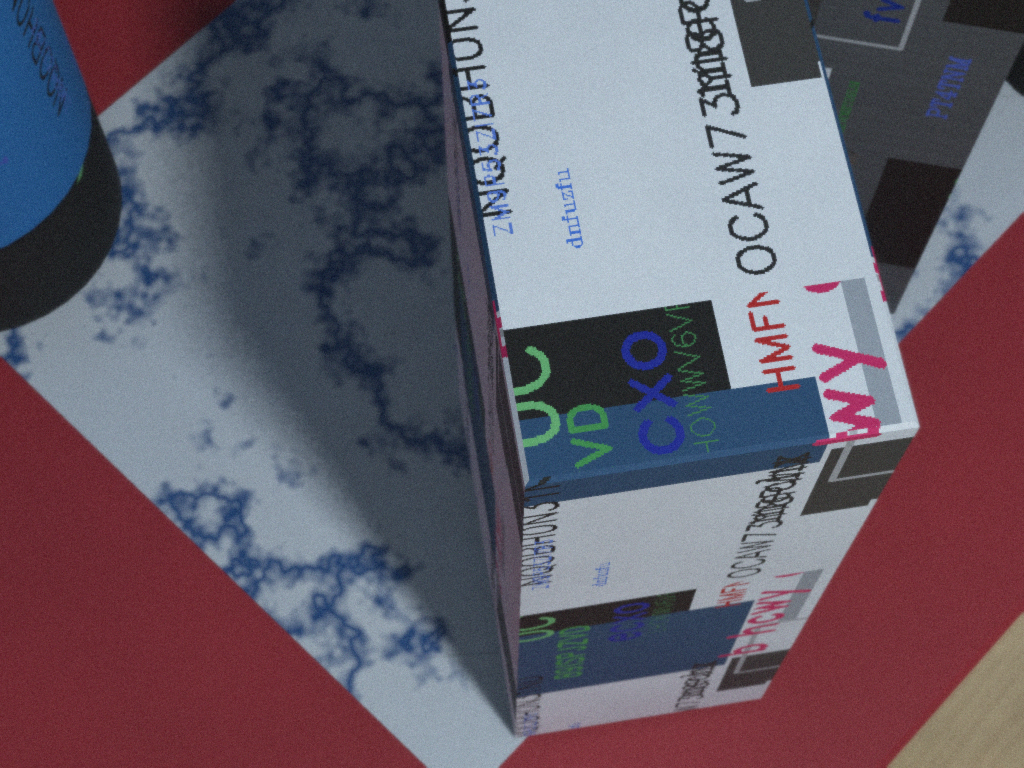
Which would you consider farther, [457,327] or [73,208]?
[73,208]

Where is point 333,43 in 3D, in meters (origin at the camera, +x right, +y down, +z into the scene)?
(-0.051, -0.097, 0.529)

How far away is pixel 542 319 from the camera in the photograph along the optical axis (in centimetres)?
29.0

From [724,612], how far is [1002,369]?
15.8cm

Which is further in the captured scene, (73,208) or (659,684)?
(73,208)

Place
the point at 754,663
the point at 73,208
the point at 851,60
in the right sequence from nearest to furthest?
the point at 851,60 < the point at 754,663 < the point at 73,208

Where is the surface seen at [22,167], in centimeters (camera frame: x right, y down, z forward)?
(-11.5, -5.1, 43.7)

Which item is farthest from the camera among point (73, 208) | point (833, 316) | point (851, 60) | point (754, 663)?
point (73, 208)

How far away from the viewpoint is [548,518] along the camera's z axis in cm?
29.7

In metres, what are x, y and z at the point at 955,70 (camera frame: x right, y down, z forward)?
(0.093, -0.066, 0.388)

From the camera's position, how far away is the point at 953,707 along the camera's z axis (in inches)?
51.12

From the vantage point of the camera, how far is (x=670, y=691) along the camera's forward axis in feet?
1.420

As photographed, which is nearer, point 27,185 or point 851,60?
point 851,60

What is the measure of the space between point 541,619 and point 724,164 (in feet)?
0.330

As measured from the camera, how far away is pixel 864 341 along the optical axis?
0.289 metres

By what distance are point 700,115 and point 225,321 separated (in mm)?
221

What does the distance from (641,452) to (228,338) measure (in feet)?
0.766

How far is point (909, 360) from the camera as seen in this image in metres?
0.494

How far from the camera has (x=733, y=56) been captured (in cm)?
30.9

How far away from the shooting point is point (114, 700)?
458mm

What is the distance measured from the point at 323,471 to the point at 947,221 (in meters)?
0.183

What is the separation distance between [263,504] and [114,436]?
0.144 ft

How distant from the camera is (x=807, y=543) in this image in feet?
1.099
